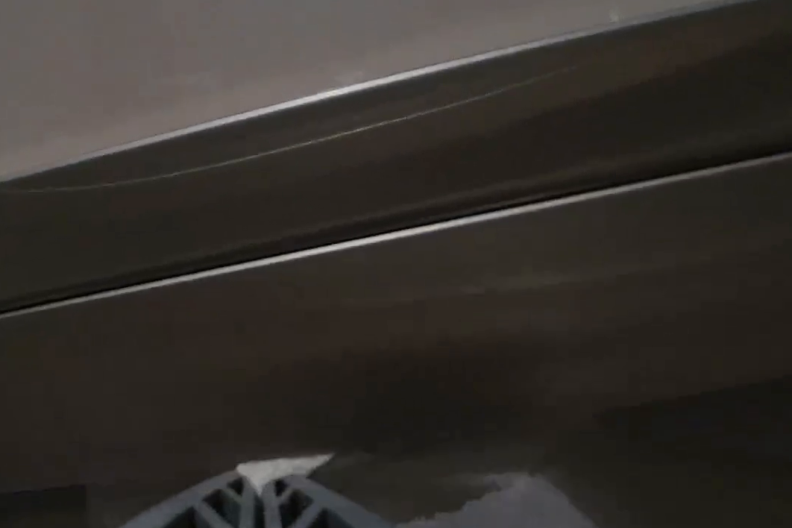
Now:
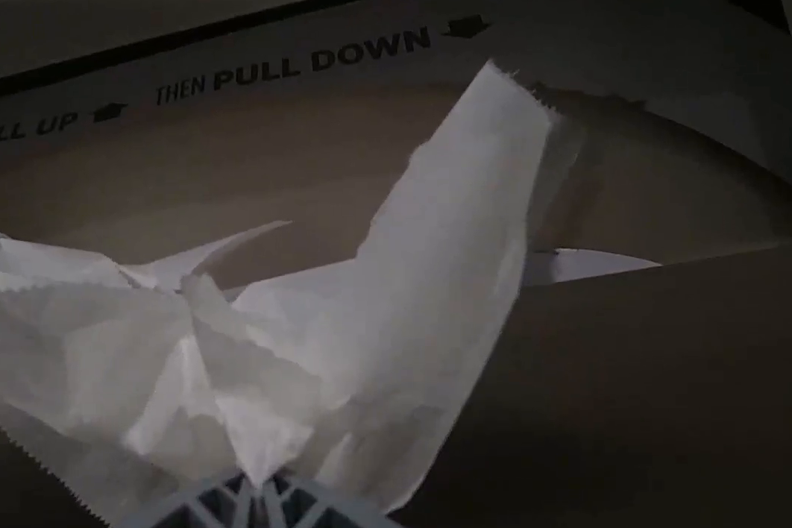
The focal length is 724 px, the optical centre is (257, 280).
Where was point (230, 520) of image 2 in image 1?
on the gripper
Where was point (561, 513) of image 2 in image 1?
out of view
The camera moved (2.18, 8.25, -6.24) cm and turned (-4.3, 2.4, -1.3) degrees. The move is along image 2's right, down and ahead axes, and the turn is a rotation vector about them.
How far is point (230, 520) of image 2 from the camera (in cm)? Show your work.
Same point in image 1: it moves with the camera, so can't triangulate
Estimated depth ≈ 11.2 cm
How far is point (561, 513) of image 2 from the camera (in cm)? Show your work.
Same point in image 1: out of view, so can't triangulate
Estimated depth ≈ 15.3 cm
